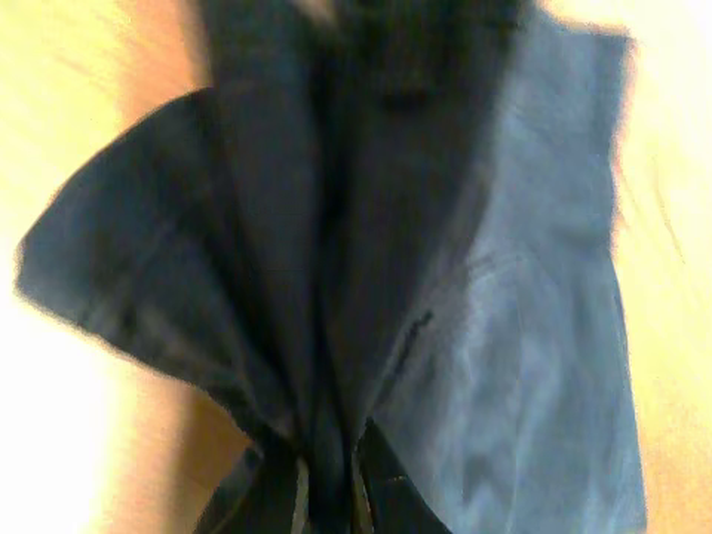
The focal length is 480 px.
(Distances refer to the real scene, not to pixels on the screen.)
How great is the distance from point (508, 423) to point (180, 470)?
0.171m

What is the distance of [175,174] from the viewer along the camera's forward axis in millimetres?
172

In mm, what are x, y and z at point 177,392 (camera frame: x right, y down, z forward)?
(-70, 49, 185)

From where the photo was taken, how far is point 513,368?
0.871 ft

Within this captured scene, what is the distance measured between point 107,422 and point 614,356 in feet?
0.942

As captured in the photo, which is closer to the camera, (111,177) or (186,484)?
(111,177)

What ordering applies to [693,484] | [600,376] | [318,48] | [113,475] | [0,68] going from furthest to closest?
[693,484] > [600,376] > [318,48] > [113,475] > [0,68]

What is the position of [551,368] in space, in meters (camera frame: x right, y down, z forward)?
(0.111, 0.058, 0.281)

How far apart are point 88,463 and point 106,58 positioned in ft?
0.484

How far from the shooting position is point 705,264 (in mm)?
354

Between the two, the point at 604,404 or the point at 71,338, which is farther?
the point at 604,404

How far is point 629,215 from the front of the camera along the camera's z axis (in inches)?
12.25

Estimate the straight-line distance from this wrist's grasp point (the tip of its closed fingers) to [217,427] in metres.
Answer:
0.114

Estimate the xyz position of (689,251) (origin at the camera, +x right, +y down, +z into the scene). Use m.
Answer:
(0.230, -0.011, 0.344)

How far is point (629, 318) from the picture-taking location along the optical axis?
1.037ft

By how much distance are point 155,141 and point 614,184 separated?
0.266m

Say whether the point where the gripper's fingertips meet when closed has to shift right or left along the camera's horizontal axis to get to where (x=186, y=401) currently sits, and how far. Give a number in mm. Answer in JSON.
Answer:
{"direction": "left", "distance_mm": 61}

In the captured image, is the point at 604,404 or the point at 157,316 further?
the point at 604,404

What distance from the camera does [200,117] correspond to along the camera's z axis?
0.176 meters

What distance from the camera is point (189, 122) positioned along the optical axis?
175 mm

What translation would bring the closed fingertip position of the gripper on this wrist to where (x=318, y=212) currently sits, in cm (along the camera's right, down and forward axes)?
(-0.9, -5.5, 9.1)

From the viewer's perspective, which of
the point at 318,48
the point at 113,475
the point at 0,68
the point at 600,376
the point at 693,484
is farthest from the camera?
the point at 693,484

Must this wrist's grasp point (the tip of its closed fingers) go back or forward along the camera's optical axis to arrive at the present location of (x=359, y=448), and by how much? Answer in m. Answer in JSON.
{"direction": "back", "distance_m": 0.017}

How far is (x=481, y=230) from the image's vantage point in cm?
24.5

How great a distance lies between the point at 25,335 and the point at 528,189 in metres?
0.244

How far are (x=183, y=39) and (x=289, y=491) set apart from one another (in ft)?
0.572

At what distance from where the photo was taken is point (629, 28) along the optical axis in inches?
11.91
